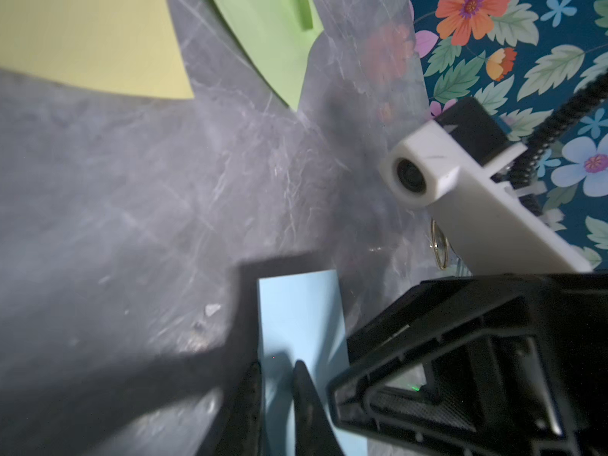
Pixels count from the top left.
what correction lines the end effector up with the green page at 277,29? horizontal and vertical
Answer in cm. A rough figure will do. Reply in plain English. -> The move is 0 cm to the left and 11 cm up.
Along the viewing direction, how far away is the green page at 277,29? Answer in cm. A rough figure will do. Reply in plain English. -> Maybe 12 cm.
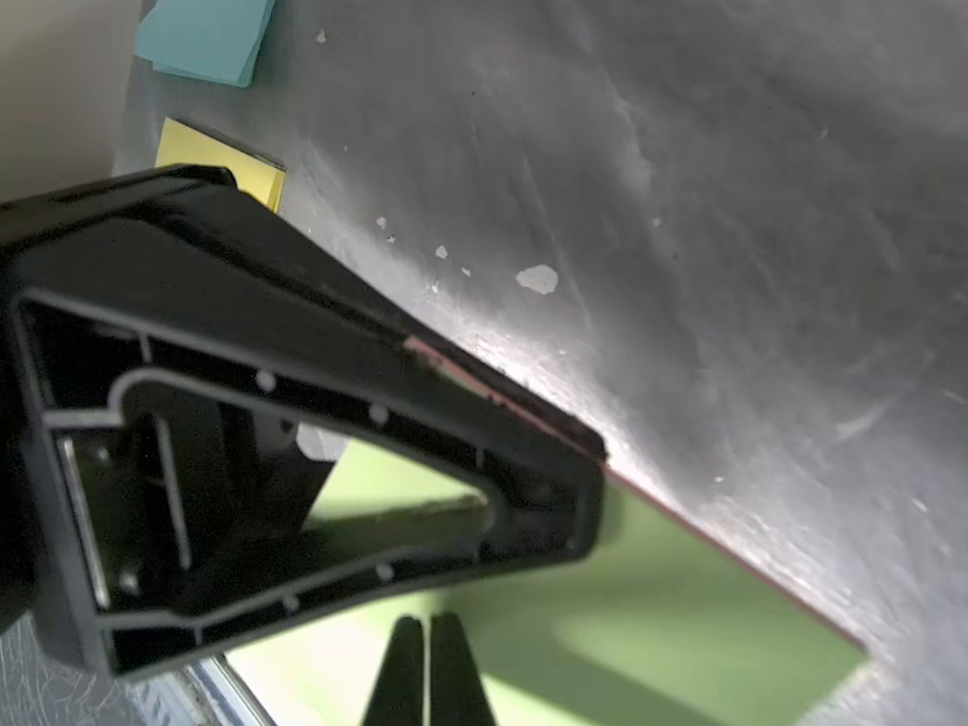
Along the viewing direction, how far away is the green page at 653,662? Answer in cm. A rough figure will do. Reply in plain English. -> Maybe 9 cm.
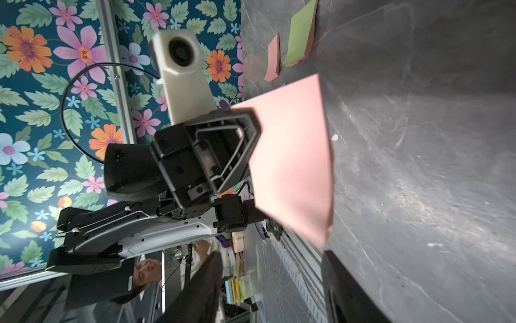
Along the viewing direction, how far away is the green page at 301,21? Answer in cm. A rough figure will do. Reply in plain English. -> Maybe 30 cm.
